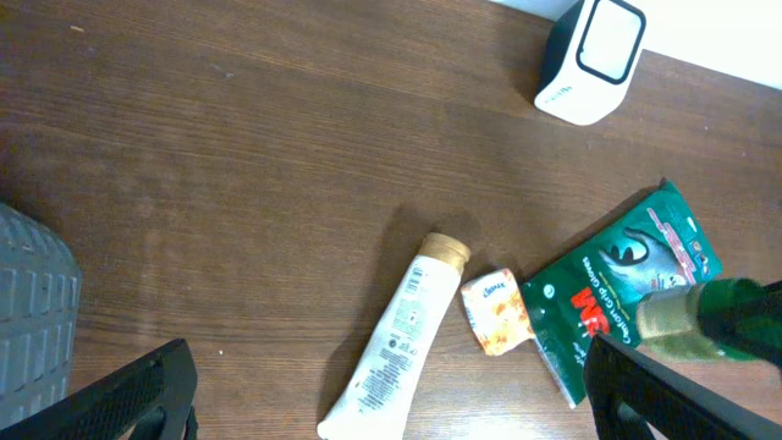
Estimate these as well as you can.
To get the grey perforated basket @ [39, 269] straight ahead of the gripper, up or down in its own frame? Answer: Move the gripper down.
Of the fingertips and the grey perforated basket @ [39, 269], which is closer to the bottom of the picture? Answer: The fingertips are nearer the bottom of the picture than the grey perforated basket @ [39, 269].
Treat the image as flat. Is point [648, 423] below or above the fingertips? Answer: In the image, point [648, 423] is below the fingertips.
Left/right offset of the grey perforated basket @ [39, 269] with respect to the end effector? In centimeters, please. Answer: Probably 19.8 centimetres left.
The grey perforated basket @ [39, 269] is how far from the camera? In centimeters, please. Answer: 22.1 centimetres, roughly.
